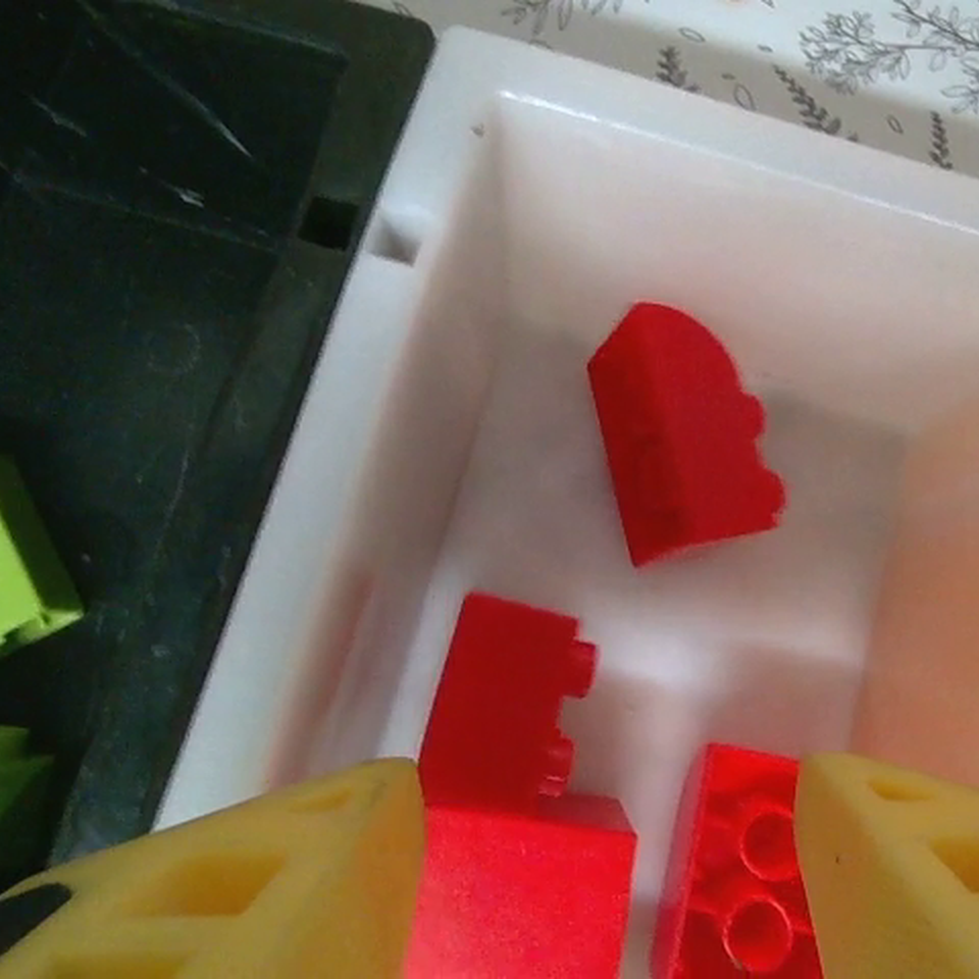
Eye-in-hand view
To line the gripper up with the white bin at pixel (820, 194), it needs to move 3.1 cm right.
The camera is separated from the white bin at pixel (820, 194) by 11.4 cm.
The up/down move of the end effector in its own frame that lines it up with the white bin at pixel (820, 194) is 6.2 cm up.
